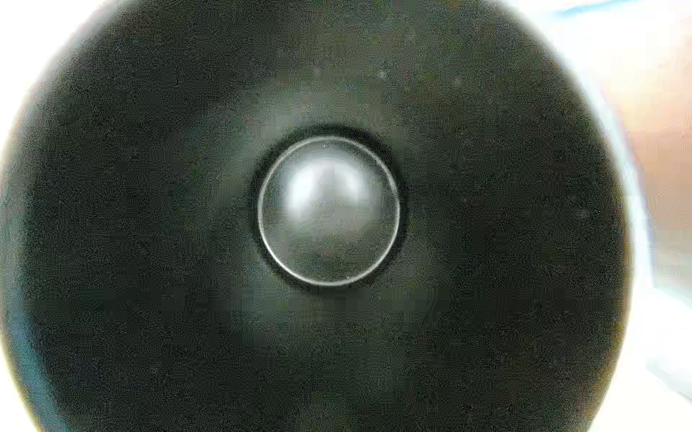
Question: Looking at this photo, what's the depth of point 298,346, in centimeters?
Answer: Roughly 7.5 cm

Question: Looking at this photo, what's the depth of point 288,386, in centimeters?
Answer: Roughly 6.5 cm

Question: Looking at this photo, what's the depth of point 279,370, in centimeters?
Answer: Roughly 7.4 cm

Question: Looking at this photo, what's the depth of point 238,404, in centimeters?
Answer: Roughly 5.4 cm

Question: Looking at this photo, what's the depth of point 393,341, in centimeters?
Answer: Roughly 7.4 cm

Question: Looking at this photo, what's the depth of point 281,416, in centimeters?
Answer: Roughly 6.1 cm

